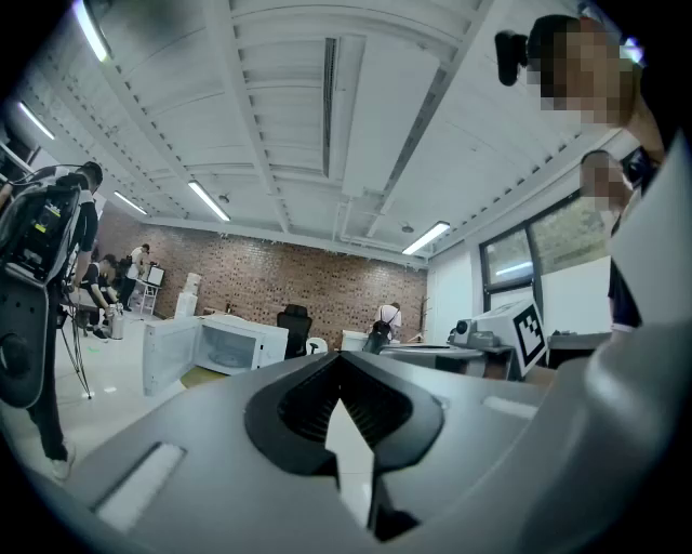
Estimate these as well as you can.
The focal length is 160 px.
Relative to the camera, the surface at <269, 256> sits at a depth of 3.41 meters.
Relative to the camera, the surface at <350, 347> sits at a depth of 2.99 meters.
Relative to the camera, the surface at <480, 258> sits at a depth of 2.41 meters.
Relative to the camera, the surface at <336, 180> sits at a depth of 2.18 meters.
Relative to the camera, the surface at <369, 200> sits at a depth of 2.51 meters.
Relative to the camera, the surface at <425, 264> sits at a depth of 3.65 meters.
